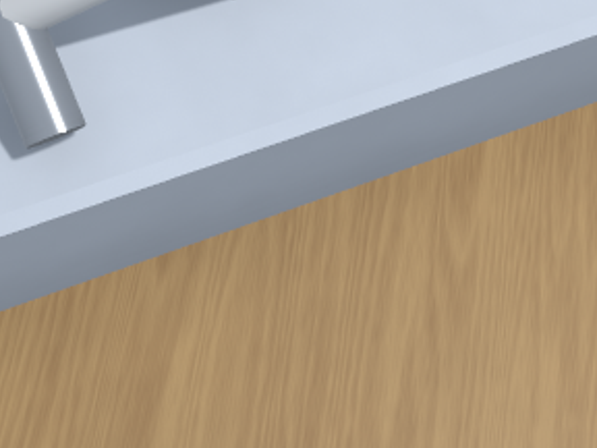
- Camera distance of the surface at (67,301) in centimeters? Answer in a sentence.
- I'd say 63.7 centimeters.
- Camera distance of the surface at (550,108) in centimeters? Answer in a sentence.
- I'd say 68.0 centimeters.
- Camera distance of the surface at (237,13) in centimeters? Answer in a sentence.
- I'd say 69.3 centimeters.
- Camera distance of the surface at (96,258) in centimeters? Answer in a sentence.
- I'd say 62.2 centimeters.
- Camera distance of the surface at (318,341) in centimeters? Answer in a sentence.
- I'd say 64.0 centimeters.
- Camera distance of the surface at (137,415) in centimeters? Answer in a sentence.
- I'd say 62.1 centimeters.
